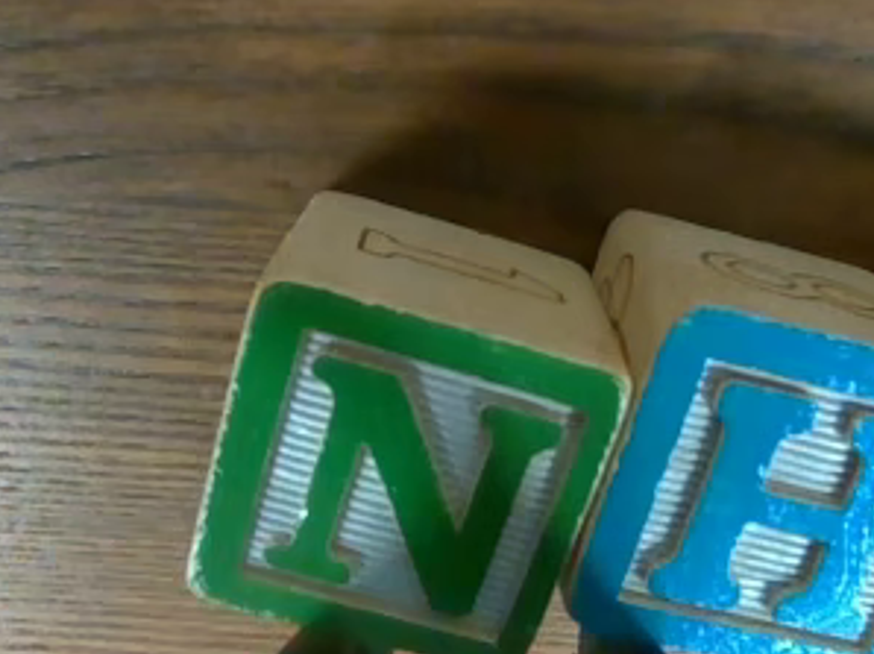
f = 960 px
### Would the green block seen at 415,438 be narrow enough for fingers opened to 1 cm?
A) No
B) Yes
A

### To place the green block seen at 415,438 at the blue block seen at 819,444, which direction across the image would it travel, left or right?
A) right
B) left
A

